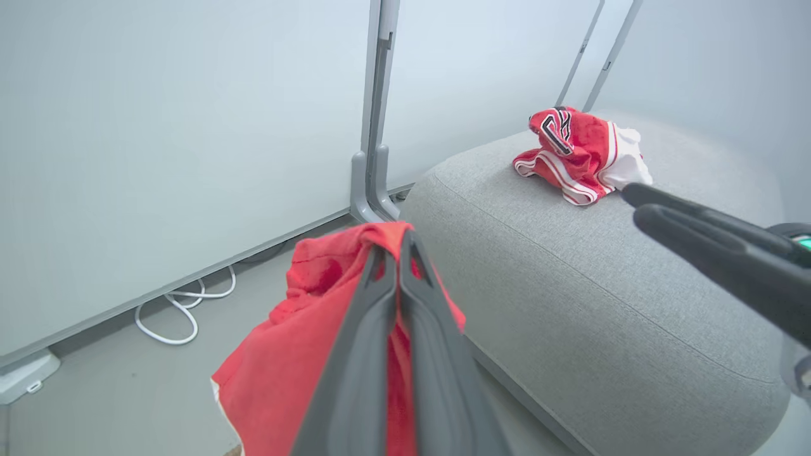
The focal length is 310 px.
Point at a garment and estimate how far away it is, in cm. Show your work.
Location: (587, 159)
Edges: (571, 202), (601, 119)
Size in pixels = √((601 - 571)² + (202 - 119)²) = 88 px
Physical size ≈ 12.8 cm
Depth = focal length × physical size / size in pixels = 310 × 12.8 / 88 = 45.1 cm
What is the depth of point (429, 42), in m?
0.730
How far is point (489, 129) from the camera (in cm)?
116.9
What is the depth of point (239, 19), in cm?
44.7
